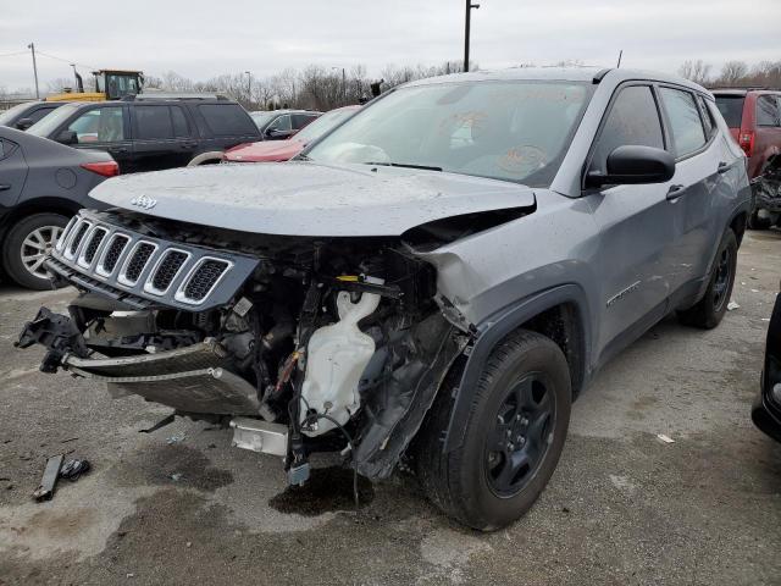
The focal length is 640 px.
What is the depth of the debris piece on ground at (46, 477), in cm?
294.7
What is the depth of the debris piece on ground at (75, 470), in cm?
304.3
